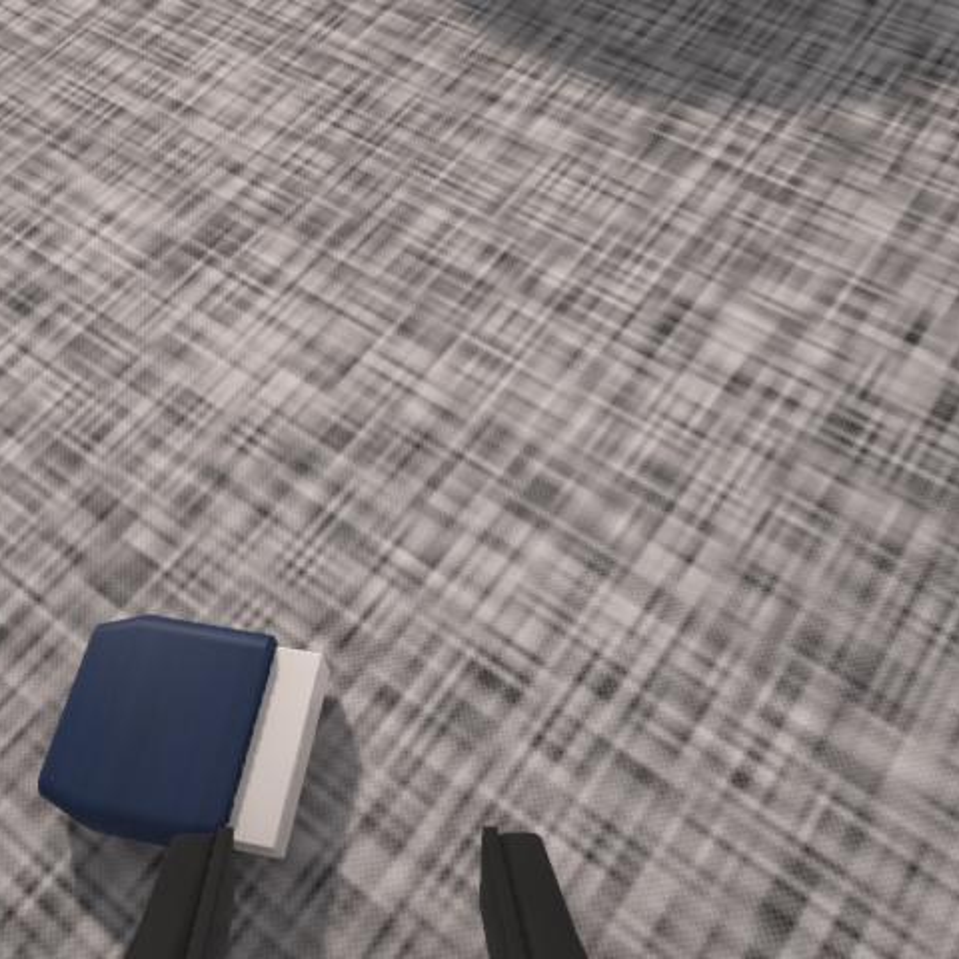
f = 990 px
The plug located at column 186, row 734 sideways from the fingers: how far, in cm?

2.0 centimeters left

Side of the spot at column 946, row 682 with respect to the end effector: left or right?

Right

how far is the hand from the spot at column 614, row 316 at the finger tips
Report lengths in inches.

3.6 inches

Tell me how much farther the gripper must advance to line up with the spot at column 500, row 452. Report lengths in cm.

4.3 centimeters

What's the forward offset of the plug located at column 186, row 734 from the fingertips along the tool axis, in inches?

0.4 inches

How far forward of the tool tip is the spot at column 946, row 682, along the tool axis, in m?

0.013 meters

